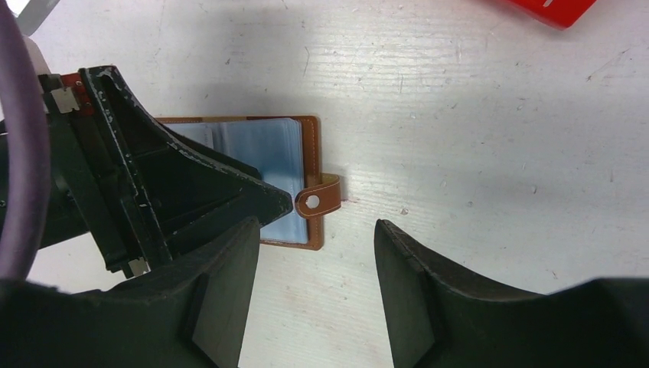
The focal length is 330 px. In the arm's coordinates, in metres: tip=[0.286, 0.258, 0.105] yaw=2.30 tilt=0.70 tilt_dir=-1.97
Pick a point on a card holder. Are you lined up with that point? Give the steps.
Card holder: at (318, 198)
Spot straight below the gripper: (364, 176)
Offset right in the picture ≈ -0.025 m
Offset up in the picture ≈ -0.011 m
Picture right, in the arm's axes = (cos(yaw), sin(yaw)) = (cos(2.30), sin(2.30)) = (-0.666, 0.746)
Picture up, in the arm's axes = (-sin(yaw), cos(yaw)) = (-0.746, -0.666)
Move = offset right × picture right + offset up × picture up = -0.025 × (-0.666, 0.746) + (-0.011) × (-0.746, -0.666) = (0.025, -0.011) m
Target = tip + move = (0.286, 0.258) + (0.025, -0.011) = (0.311, 0.247) m
Length of the move = √(0.025² + (-0.011)²) = 0.027 m
Lined up (within 0.02 m)? 0.027 ≥ 0.02, so no
